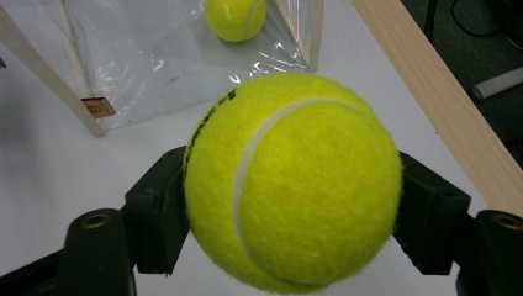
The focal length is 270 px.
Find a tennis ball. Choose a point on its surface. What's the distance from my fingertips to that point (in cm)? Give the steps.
Where the fingertips would meet: at (282, 163), depth ≈ 11.2 cm
Tennis ball: at (292, 164), depth ≈ 6.0 cm
Forward = object depth - fingertip depth = 6.0 - 11.2 = -5.2 cm
Right of the fingertips ≈ -0.2 cm
Down from the fingertips ≈ -0.3 cm
Distance = √(forward² + right² + down²) = √((-5.2)² + (-0.2)² + (-0.3)²) = 5.2 cm
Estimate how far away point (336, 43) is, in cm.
33.6
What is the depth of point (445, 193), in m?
0.069
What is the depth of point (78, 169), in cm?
25.1
